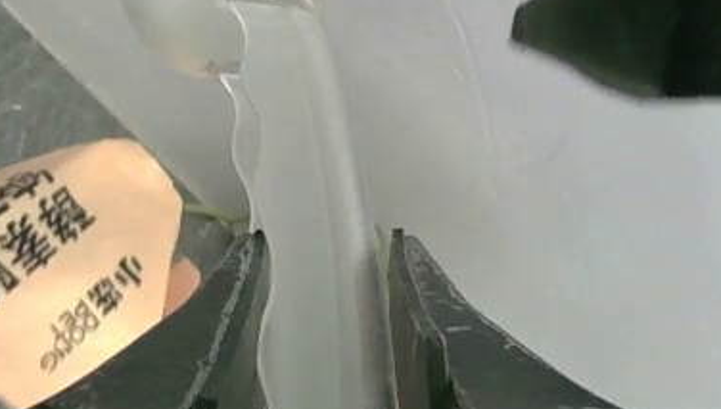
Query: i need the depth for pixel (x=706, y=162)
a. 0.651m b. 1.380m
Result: a
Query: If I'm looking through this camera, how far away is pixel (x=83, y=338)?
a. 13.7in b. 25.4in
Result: a
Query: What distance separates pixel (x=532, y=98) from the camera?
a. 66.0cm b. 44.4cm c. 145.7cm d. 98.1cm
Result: a
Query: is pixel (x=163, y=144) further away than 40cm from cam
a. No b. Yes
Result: b
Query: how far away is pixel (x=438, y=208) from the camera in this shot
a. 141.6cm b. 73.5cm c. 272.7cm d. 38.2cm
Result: b
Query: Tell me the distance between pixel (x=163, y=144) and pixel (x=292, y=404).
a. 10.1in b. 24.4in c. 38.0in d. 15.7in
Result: b
